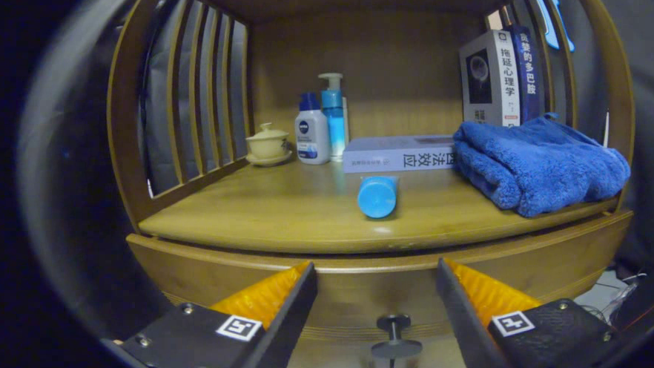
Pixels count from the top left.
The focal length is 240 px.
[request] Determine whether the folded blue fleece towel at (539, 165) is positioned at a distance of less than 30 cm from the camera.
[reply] yes
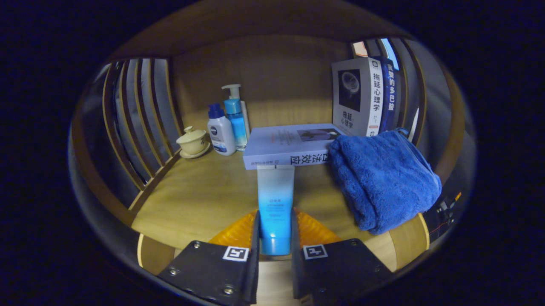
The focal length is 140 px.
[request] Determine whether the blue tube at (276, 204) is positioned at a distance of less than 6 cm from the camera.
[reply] no
